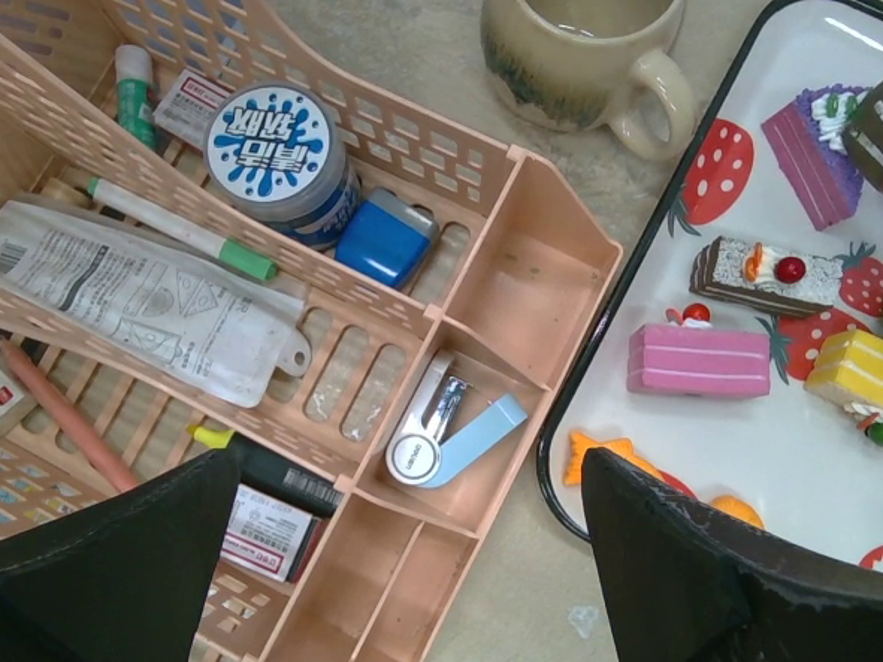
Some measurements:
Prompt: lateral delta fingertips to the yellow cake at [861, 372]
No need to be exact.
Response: right by 23 cm

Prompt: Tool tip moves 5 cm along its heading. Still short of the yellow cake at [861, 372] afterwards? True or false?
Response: true

